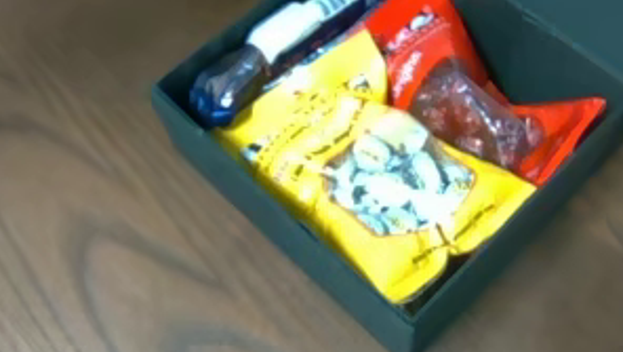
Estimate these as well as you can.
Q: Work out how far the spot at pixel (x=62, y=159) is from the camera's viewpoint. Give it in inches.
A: Estimated at 18.1 inches.
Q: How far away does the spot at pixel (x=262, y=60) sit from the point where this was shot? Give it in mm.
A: Roughly 400 millimetres from the viewpoint.
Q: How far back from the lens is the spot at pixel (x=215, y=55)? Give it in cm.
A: Its depth is about 40.4 centimetres.
